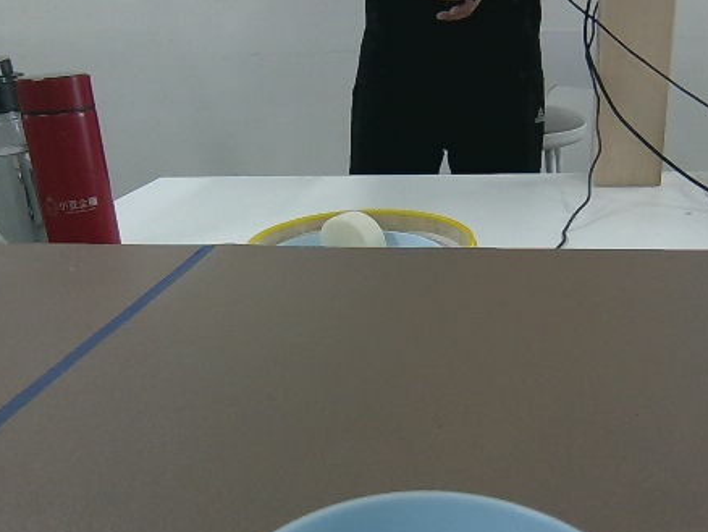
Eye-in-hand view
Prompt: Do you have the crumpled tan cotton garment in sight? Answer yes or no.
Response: No

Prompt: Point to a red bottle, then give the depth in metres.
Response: (65, 159), 0.68 meters

